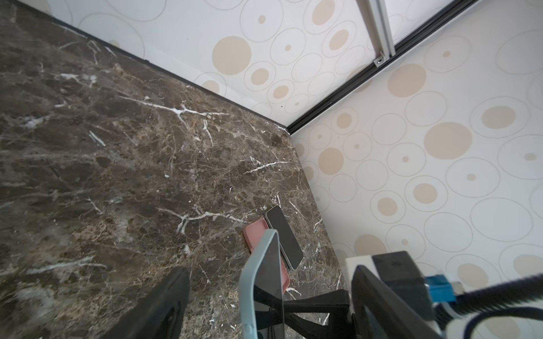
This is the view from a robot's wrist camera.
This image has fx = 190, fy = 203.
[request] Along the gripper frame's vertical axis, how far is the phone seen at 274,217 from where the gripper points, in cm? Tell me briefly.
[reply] Move 23.7 cm down.
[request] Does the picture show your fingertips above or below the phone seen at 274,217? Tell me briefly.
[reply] The fingertips appear below the phone seen at 274,217 in the picture.
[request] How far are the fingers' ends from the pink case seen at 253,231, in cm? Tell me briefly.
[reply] Around 33.3 cm, I'd say.
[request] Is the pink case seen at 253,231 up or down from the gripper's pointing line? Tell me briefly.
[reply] It's down in the gripper's frame.
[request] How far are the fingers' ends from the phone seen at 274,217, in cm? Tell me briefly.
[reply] Around 40.1 cm, I'd say.
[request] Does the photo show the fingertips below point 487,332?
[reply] No.
